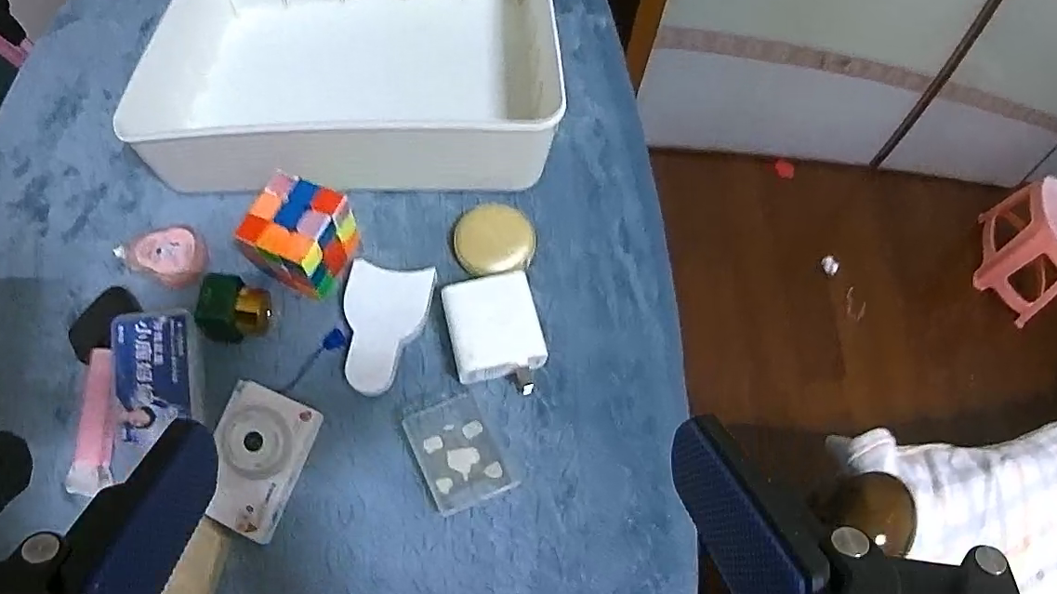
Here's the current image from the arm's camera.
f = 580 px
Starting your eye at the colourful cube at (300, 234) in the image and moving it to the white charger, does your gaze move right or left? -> right
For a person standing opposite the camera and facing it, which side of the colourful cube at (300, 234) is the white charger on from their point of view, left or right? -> left
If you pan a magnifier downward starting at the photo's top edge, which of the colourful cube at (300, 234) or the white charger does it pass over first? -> the colourful cube
